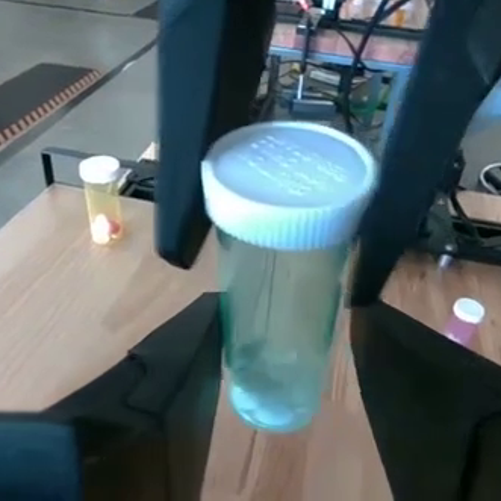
Q: how far are the fingertips from the pale green bottle located at [285, 273]? Roughly is fine.
approximately 3 centimetres
